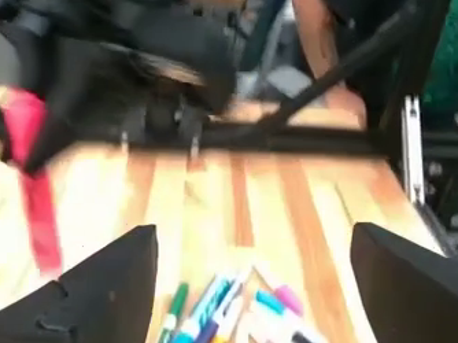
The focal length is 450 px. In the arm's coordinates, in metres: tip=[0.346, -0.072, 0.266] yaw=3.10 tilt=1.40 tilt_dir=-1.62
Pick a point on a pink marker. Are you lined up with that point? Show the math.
Pink marker: pixel (25, 110)
Spot straight below the gripper: below the image
Offset right in the image ≈ -0.114 m
Offset up in the image ≈ 0.139 m
Image right, in the arm's axes = (cos(yaw), sin(yaw)) = (cos(3.10), sin(3.10)) = (-0.999, 0.042)
Image up, in the arm's axes = (-sin(yaw), cos(yaw)) = (-0.042, -0.999)
Move = offset right * image right + offset up * image up = -0.114 * (-0.999, 0.042) + 0.139 * (-0.042, -0.999) = (0.108, -0.144) m
Goal = tip + move = (0.346, -0.072) + (0.108, -0.144) = (0.454, -0.216) m
Distance to move = sqrt(0.108^2 + (-0.144)^2) = 0.180 m
Lined up (within 0.02 m)? 0.180 >= 0.02, so no
